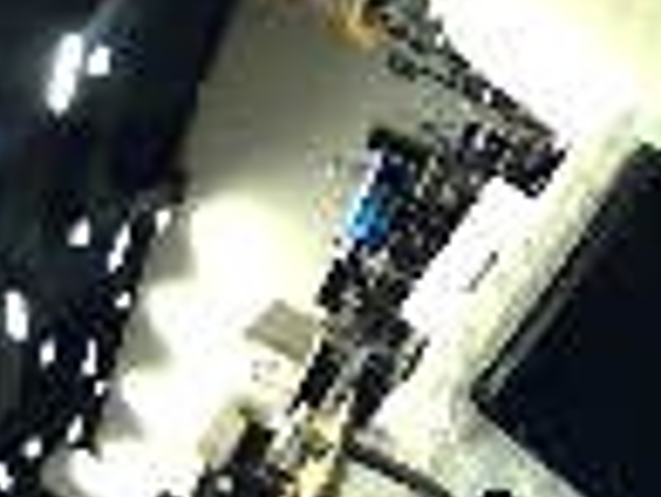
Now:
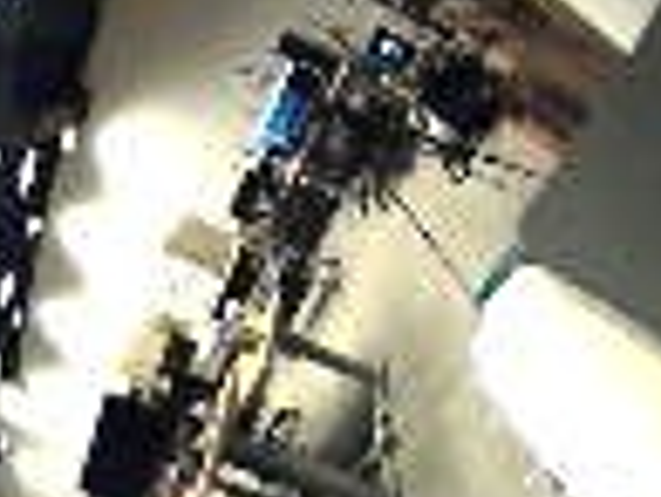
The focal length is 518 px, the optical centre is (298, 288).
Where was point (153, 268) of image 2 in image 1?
[237, 352]
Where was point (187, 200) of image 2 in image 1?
[279, 289]
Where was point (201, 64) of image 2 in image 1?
[294, 154]
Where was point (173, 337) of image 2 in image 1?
[251, 425]
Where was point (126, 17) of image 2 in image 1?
[228, 108]
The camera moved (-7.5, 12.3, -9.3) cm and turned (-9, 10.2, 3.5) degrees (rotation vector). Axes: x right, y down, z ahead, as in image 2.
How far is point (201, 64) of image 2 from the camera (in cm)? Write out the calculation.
In image 1: (294, 154)
Lens distortion: too large to triangulate
Estimated depth ≈ 531.5 cm
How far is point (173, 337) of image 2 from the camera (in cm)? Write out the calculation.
In image 1: (251, 425)
Lens distortion: small
Corrected for the turn = (251, 425) rotated by (9, -10.2, -3.5) degrees = (164, 349)
Disparity in y = 349 - 337 = 12 px
Pixels from centre = 349 - 288 = 61 px
Depth = (focal length * move down - pixels from centre * move ahead) / disparity = (518 * 12.3 - 61 * (-9.3)) / 12 = (6371.4 - (-567.3)) / 12 = 6938.7 / 12 = 578.2 cm
